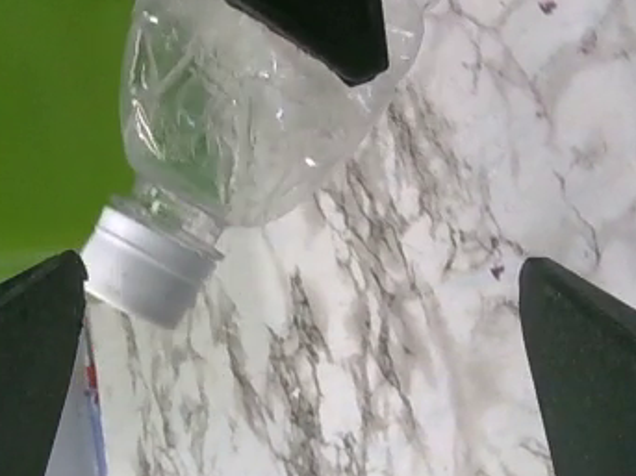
- When the wrist drifts right in the image from above the marble, is it going toward or away from the white cap at (149, 275)? Return JSON.
- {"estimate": "away from"}
- Plotting raw top-origin pixel (x, y) centers on a standard y-up chart, which point sits nearer the chart's bottom, the marble or the bottle at (240, 123)? Return JSON.
- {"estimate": "the bottle"}
- If an editor dragged the two together until they overlapped, respecting occlusion by depth, which of the white cap at (149, 275) or the marble would stay fully visible? Return JSON.
- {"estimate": "the white cap"}
- A guess about which side of the white cap at (149, 275) the marble is on turned out incorrect. Which side was guessed, right or left? Return JSON.
- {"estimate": "left"}
- Suppose the white cap at (149, 275) were placed in the marble's spot. Would it appear smaller in the camera image than it does now? Return JSON.
- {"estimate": "yes"}
- Discarding the one that sits lower in the picture, which of the marble or the bottle at (240, 123) is kept? Return JSON.
- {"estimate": "the bottle"}
